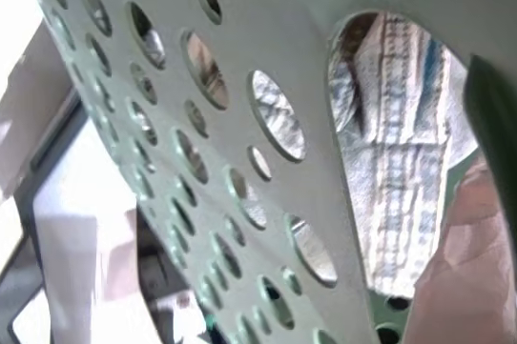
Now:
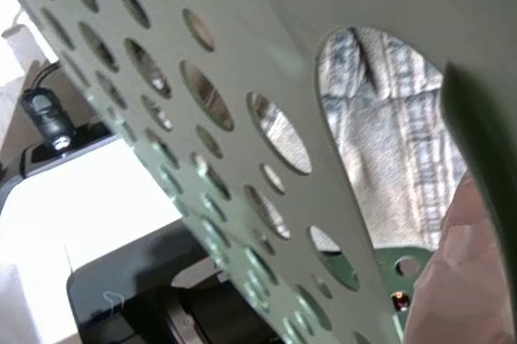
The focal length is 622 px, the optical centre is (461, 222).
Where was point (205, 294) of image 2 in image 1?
hidden
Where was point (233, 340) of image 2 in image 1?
hidden
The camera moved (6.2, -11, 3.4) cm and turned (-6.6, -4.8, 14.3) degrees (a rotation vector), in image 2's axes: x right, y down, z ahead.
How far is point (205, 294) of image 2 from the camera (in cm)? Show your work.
Same point in image 1: hidden, so can't triangulate
Depth ≈ 69.9 cm
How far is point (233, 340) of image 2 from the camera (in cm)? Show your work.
Same point in image 1: hidden, so can't triangulate
Depth ≈ 73.4 cm
